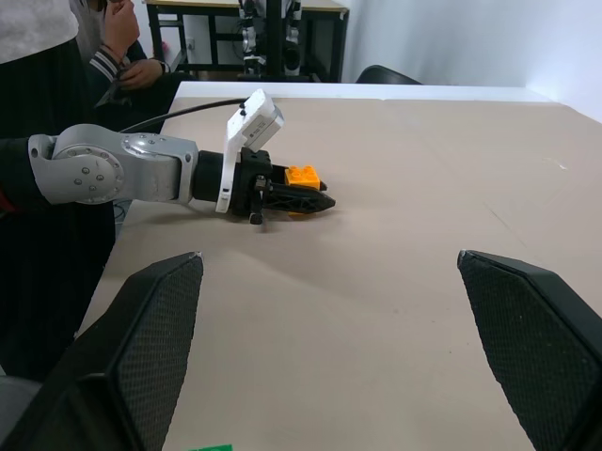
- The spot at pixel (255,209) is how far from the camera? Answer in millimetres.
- Somewhere near 350 millimetres.
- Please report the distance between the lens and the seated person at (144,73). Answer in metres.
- About 0.987 metres.
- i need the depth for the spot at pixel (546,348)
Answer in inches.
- About 2.7 inches.
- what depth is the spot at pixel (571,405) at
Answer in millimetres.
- Estimated at 62 millimetres.
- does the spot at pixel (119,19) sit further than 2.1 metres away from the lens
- No.
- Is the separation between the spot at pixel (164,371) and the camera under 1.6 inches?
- No.
